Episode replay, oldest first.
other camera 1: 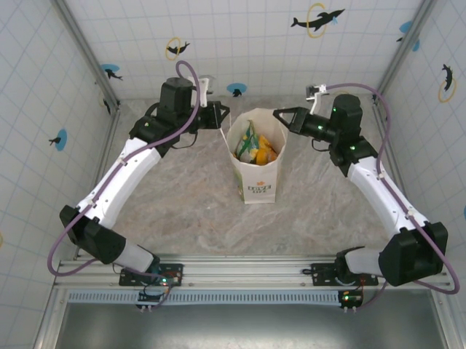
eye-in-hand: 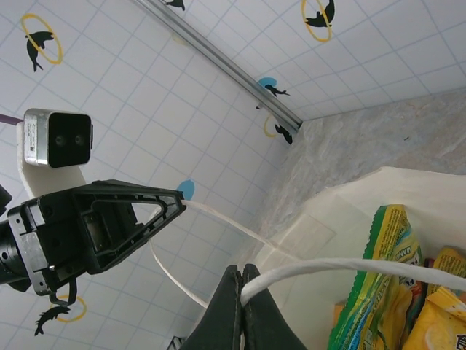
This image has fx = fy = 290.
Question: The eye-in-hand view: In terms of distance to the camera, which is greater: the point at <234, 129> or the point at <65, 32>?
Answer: That's the point at <234, 129>.

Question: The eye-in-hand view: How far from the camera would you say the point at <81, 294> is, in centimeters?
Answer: Estimated at 69.9 cm.

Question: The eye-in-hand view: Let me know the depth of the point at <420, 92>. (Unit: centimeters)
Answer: Estimated at 56.4 cm.

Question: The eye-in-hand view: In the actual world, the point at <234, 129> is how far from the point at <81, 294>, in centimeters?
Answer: About 59.3 cm, straight-line.

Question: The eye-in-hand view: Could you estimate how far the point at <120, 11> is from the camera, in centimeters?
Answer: Around 70.9 cm.

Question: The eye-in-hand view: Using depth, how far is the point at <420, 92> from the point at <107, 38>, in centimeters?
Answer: 72.3 cm or so.

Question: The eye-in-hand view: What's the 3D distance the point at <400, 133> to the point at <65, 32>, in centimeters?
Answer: It comes to 76.8 cm.

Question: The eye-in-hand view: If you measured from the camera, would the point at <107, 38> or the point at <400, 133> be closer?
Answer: The closer one is the point at <400, 133>.

